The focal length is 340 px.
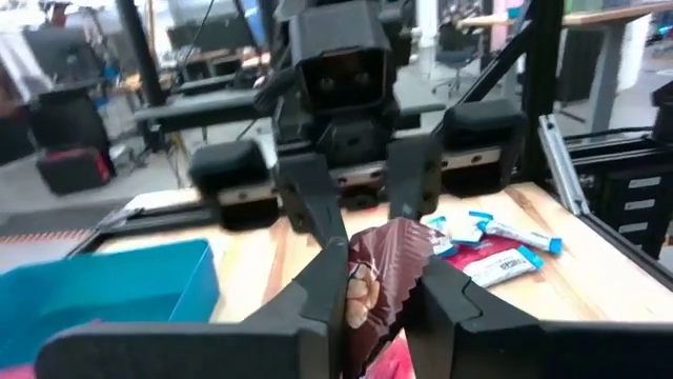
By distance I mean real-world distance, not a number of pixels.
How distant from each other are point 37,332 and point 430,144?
0.497 meters

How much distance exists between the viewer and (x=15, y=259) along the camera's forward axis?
7.816 feet

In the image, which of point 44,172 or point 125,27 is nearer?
point 125,27

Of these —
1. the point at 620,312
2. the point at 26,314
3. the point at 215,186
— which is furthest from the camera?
the point at 26,314

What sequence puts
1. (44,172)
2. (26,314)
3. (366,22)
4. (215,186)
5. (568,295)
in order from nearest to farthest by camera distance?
(366,22) → (215,186) → (568,295) → (26,314) → (44,172)

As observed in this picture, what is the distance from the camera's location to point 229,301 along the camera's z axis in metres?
0.397

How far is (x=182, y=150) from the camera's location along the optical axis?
41.99 inches

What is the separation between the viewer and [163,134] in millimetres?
916

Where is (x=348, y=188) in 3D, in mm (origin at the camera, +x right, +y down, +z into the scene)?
(6, -2, 208)

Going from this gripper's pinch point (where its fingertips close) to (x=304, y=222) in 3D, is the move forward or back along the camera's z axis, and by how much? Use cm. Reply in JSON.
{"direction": "forward", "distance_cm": 8.8}

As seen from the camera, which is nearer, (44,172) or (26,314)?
(26,314)

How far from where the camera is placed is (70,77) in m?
3.567

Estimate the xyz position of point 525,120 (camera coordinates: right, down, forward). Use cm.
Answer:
(9.8, -3.8, 17.8)

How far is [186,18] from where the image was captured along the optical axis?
4.260 m

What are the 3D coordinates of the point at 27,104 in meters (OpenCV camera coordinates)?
(-3.085, -0.871, 3.339)

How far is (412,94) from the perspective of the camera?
938 millimetres

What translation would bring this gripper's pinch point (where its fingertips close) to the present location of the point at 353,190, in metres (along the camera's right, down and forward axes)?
(-0.001, -0.021, 0.101)

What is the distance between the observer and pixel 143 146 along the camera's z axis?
410.3 cm

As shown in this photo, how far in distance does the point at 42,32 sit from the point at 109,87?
2.341 feet

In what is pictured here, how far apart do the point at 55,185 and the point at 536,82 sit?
4.235 metres

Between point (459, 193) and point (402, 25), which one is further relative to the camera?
point (459, 193)

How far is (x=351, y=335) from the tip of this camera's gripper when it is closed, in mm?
37

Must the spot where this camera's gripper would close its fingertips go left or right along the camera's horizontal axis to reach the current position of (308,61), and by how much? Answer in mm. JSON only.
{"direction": "left", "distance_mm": 25}

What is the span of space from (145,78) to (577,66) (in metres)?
3.503

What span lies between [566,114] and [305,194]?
366.3 cm

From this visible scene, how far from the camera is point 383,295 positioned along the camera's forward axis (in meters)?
0.077

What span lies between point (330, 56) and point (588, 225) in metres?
0.424
